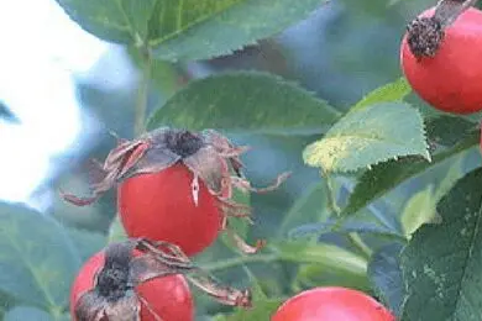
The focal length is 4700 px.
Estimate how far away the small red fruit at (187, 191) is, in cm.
55.3
